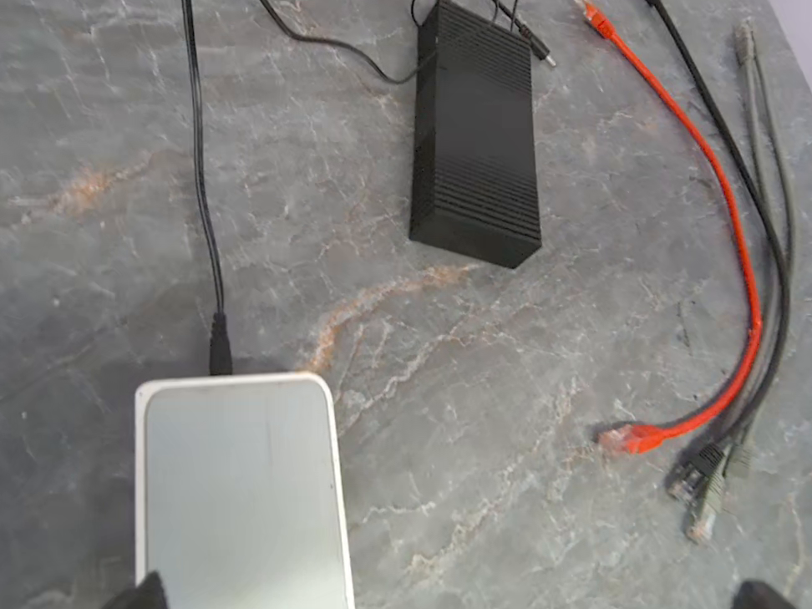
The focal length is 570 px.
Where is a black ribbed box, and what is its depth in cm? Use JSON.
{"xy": [474, 177], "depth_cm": 29.6}
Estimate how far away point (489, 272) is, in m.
0.313
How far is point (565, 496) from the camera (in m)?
0.288
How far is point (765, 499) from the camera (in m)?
0.358
